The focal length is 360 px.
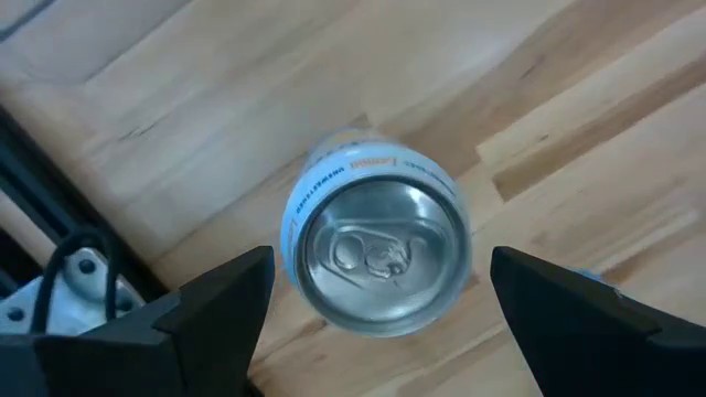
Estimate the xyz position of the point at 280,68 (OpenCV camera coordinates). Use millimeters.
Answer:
(-43, -77, 206)

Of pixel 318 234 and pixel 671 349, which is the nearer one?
pixel 671 349

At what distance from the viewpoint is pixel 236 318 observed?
0.080 m

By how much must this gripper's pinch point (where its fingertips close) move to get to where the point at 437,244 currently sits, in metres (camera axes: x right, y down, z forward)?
(0.015, -0.006, 0.000)

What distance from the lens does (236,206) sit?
0.227 m

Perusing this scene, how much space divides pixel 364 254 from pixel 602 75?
210 millimetres

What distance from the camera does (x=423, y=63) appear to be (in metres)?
0.210

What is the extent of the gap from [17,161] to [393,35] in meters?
0.226

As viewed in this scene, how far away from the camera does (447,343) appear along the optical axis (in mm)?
265

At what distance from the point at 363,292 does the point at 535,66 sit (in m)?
0.186

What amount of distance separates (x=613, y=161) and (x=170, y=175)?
0.938ft

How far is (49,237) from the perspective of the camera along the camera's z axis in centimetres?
20.7

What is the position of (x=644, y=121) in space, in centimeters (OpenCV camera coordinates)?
(18.8, -5.2, 22.9)

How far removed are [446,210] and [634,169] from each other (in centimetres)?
20.8

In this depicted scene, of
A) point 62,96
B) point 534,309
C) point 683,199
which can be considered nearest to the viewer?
point 534,309

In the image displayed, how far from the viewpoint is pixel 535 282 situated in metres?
0.085

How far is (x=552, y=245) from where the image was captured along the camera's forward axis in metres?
0.249

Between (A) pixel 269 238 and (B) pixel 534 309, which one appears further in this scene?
(A) pixel 269 238

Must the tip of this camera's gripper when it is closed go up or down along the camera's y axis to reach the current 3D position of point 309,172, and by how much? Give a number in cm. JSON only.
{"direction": "up", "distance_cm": 2.8}

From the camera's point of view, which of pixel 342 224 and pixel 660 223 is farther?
pixel 660 223

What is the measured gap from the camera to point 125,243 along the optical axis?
0.227m

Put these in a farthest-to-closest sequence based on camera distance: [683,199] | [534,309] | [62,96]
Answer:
[683,199], [62,96], [534,309]

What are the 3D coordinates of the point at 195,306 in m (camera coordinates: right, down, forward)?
(-0.030, 0.019, 0.066)

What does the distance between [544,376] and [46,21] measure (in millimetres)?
275

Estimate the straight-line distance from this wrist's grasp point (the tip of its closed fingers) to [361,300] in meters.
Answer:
0.014

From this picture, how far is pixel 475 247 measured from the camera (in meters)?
0.245

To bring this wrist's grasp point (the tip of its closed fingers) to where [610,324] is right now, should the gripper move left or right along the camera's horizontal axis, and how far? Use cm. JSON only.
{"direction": "right", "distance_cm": 3.6}
